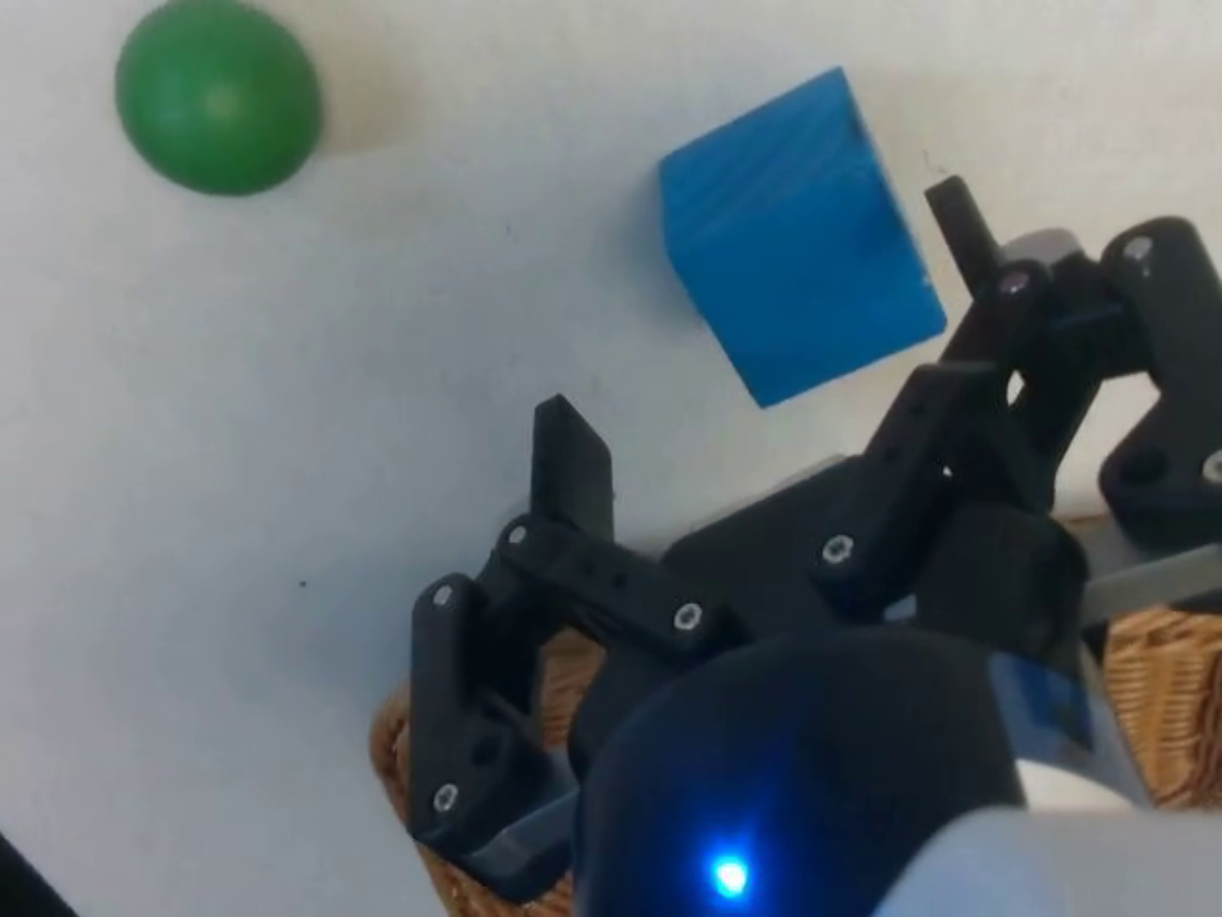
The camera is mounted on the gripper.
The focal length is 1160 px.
Counting pixel rows from the top of the image, which of the green ball or the blue cube at (791, 247) has the higher row index?
The blue cube.

To swap the places of the green ball and the blue cube at (791, 247), which way in the image must the blue cube at (791, 247) move, left or right?
Left.

If this photo were rotated 90 degrees counterclockwise, would the wicker basket at (1165, 673) end up nearer the top or bottom?
Top.

Which has less clearance from the photo's bottom edge, the blue cube at (791, 247) or the green ball?
The blue cube.

Sweeping across the picture rightward, which of the blue cube at (791, 247) or the green ball gets touched last?
The blue cube.

If an object at the centre and the wicker basket at (1165, 673) were listed from left to right, would the wicker basket at (1165, 673) be listed before or after the centre object?
After.

